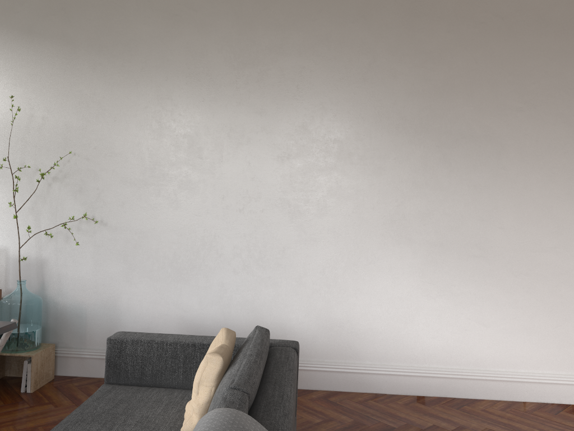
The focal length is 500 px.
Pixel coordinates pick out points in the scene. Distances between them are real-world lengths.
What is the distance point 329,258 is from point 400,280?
63cm

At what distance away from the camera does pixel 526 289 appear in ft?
13.6

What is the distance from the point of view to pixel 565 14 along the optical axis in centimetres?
407

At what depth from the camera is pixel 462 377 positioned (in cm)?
417

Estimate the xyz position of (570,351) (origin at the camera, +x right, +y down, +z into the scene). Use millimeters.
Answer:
(2367, 1038, 4143)

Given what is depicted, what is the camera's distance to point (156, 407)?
2.74 meters

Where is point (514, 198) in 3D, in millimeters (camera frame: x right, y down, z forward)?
(1887, -232, 4126)

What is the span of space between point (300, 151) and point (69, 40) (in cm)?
219

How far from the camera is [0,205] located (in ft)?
14.2

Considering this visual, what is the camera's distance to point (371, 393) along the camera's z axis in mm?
4175

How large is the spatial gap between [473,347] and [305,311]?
1.44 m

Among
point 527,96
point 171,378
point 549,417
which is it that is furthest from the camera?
point 527,96

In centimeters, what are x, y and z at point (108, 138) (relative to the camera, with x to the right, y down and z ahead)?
(-153, -75, 426)

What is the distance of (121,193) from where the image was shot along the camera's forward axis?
14.0ft

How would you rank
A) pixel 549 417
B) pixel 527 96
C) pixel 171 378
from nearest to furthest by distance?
pixel 171 378 → pixel 549 417 → pixel 527 96

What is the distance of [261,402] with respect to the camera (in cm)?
221

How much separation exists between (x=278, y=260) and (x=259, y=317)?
20.4 inches

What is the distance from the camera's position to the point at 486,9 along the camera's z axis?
4093 mm

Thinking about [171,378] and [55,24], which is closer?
[171,378]

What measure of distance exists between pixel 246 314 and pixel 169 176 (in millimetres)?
1353

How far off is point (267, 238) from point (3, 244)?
90.7 inches

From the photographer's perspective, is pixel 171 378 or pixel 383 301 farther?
pixel 383 301
